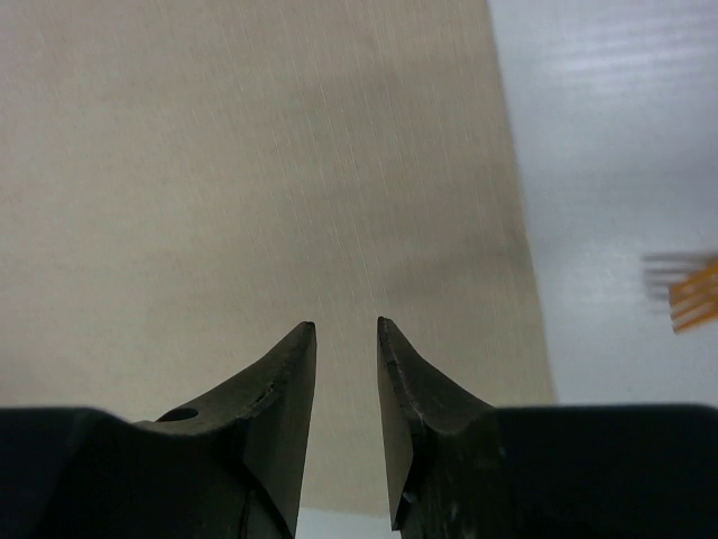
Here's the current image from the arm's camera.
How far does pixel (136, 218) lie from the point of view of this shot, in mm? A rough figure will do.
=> 221 mm
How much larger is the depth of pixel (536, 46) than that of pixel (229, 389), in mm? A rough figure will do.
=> 61 mm
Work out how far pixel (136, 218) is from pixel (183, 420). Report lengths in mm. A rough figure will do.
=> 180 mm
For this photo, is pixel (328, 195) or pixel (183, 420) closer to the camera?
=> pixel (183, 420)
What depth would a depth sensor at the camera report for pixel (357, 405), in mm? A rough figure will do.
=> 227 mm
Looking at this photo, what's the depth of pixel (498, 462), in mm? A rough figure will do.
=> 31 mm
